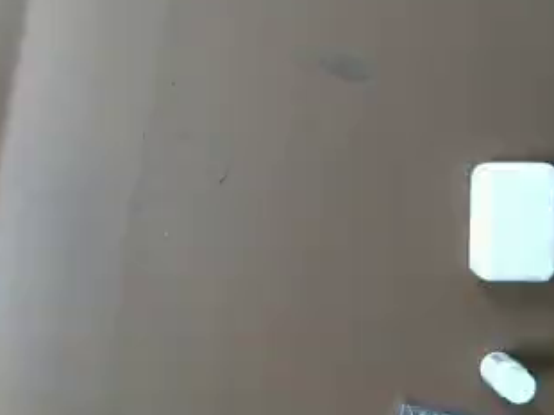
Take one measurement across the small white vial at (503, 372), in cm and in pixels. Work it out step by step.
Actual size ≈ 5.7 cm
Edges: (486, 355), (530, 400)
Apparent size = √((530 - 486)² + (400 - 355)²) = 63 px
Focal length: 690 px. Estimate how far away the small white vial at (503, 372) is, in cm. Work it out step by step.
Distance = focal length · actual size / apparent size = 690 · 5.7 / 63 = 62.4 cm
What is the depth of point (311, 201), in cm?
65.9
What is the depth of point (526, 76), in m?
0.65
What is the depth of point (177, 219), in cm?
66.1
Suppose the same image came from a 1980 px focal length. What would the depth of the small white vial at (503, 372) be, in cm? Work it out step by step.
Distance = focal length · actual size / apparent size = 1980 · 5.7 / 63 = 179.1 cm
